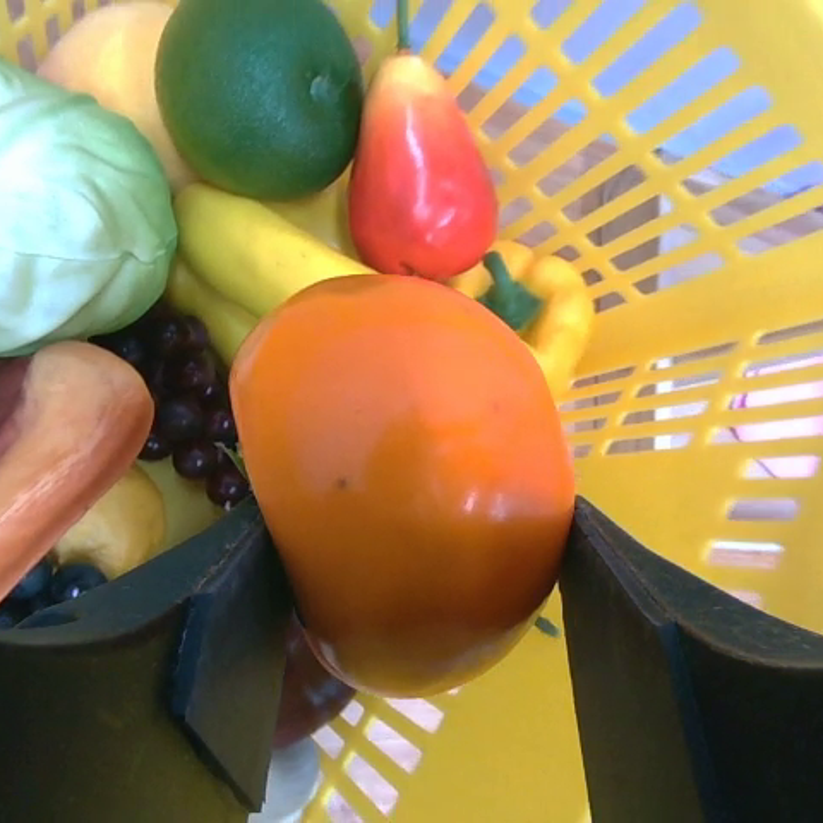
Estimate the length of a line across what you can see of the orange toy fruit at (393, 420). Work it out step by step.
Real size ~ 7.3 cm
Edge pixels: (340, 279), (487, 667)
Size in the image = sqrt((487 - 340)**2 + (667 - 279)**2) = 415 px
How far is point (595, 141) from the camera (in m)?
0.24
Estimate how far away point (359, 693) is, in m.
0.27
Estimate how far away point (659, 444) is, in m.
0.25
